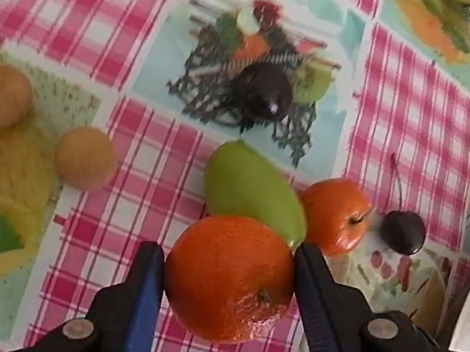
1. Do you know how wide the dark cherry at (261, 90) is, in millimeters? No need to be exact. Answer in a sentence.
It measures about 29 mm.
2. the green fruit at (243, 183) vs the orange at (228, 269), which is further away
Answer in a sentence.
The more distant is the green fruit.
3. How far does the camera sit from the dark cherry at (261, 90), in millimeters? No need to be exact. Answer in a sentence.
It's 184 mm away.
